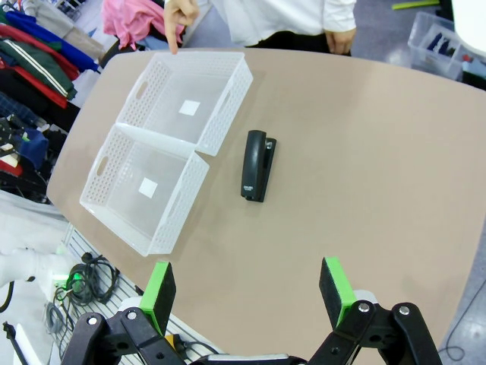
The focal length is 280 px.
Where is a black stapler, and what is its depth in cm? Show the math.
Pixel: (257, 166)
Edges: (249, 200), (263, 132)
Span in the image = sqrt((263 - 249)^2 + (200 - 132)^2) = 69 px
Actual span: about 11.4 cm
Depth = focal length * actual span / span in the image = 280 * 11.4 / 69 = 46.3 cm
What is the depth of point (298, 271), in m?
0.413
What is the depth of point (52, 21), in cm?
169.3
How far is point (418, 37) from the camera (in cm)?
124.0
